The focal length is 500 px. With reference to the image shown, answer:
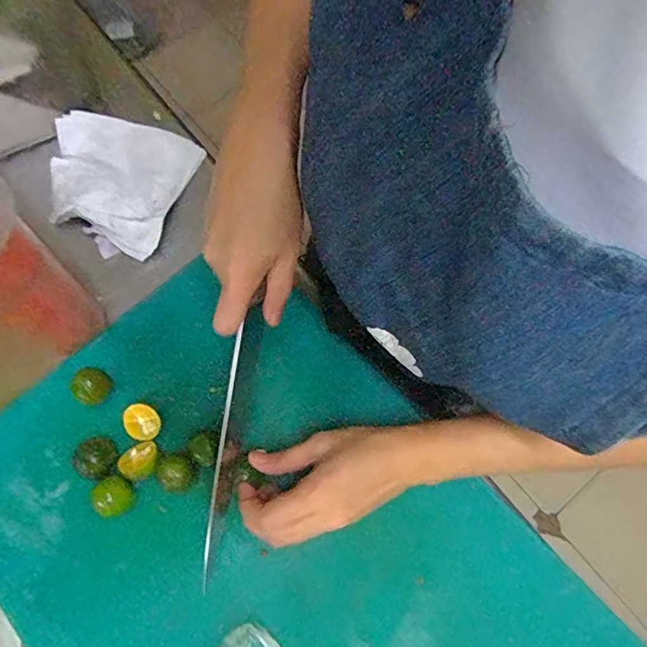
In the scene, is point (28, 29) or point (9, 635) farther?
point (28, 29)

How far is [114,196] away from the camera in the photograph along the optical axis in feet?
1.414

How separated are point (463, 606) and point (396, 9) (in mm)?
364

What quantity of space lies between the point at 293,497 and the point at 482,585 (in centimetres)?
15.9

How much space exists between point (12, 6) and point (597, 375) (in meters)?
0.460

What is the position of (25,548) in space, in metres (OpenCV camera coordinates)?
(-0.208, 0.156, 0.346)

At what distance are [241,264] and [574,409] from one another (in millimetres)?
187

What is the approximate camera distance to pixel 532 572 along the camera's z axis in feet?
1.148

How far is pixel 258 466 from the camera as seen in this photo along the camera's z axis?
34.0 centimetres

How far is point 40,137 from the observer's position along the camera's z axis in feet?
1.532

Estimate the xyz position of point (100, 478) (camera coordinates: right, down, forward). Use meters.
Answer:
(-0.154, 0.107, 0.344)

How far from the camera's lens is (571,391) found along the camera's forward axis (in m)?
0.222

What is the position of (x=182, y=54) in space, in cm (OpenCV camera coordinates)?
(-13.7, -26.1, 48.1)

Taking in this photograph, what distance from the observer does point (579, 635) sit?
326 mm

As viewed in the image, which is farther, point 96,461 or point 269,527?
point 96,461

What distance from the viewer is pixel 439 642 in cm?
34.0

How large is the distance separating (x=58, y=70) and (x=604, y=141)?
44.3cm

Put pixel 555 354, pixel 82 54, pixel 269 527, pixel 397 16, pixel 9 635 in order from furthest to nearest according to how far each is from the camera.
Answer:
pixel 82 54, pixel 9 635, pixel 269 527, pixel 555 354, pixel 397 16

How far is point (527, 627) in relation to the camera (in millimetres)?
334

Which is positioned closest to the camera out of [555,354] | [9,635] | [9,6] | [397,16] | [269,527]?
[397,16]

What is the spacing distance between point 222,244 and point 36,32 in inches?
10.70

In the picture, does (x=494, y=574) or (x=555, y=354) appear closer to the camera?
(x=555, y=354)

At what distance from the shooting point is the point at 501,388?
0.251 m
